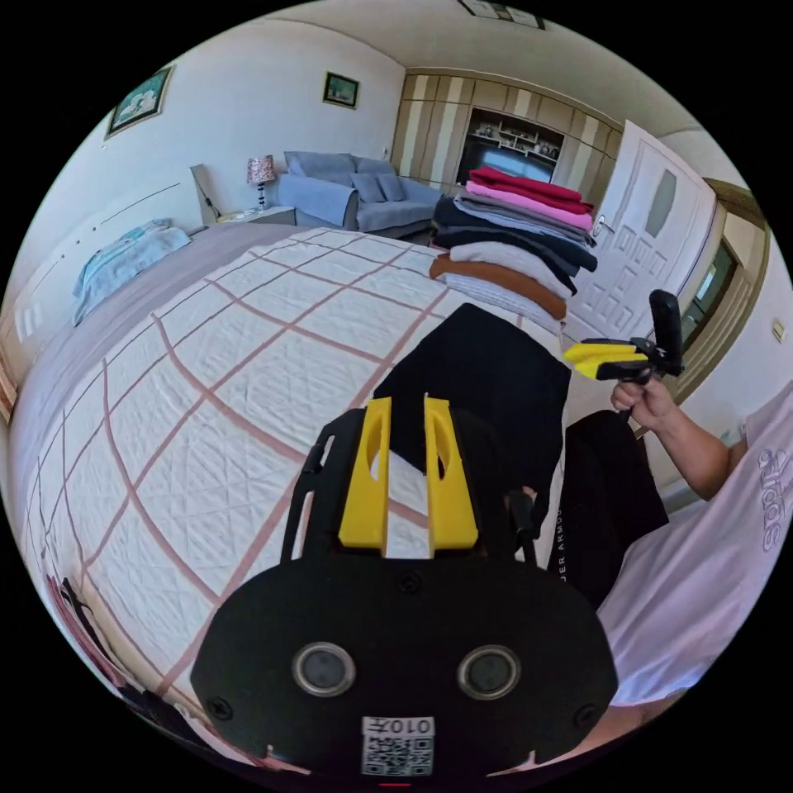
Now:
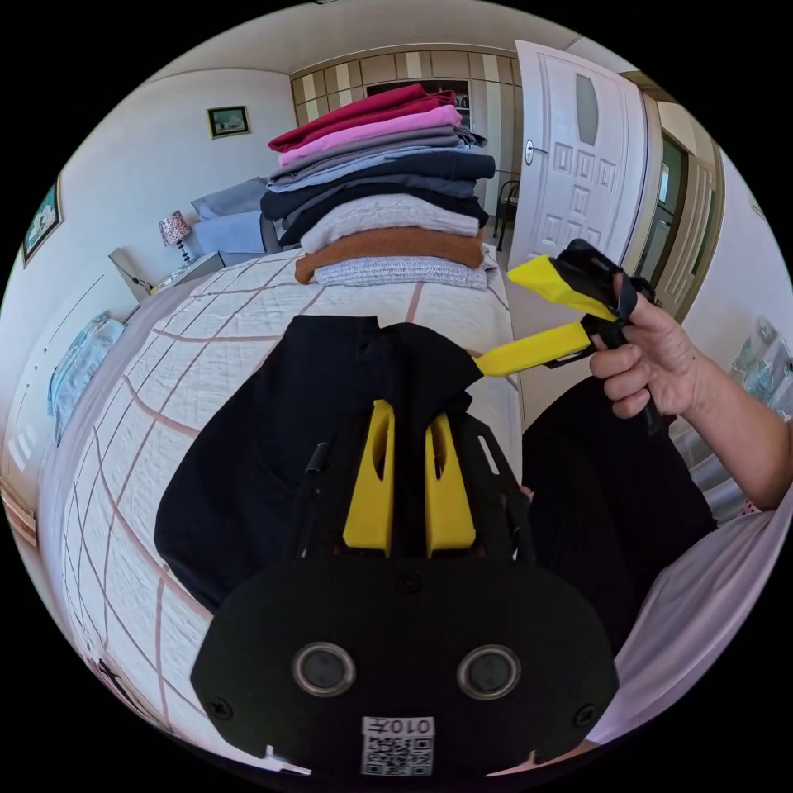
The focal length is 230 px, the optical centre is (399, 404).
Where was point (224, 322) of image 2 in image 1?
[357, 277]
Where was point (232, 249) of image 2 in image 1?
[310, 212]
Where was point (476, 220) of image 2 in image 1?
[570, 292]
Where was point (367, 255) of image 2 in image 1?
[493, 282]
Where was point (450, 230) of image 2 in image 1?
[553, 291]
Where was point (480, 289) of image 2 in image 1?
[555, 334]
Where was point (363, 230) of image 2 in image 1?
[500, 265]
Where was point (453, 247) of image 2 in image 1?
[549, 301]
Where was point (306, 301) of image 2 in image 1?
[436, 292]
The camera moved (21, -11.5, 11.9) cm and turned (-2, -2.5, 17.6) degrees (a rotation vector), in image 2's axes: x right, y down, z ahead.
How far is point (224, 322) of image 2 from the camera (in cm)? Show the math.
In image 1: (357, 277)
Lens distortion: too large to triangulate
Depth ≈ 41.3 cm
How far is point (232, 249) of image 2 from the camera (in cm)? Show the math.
In image 1: (310, 212)
Lens distortion: too large to triangulate
Depth ≈ 133.0 cm
